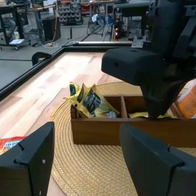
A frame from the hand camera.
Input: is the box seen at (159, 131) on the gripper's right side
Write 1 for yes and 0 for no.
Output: 1
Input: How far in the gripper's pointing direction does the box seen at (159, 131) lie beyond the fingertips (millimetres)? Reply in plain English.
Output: The approach depth from the fingertips to the box seen at (159, 131) is about 120 millimeters.
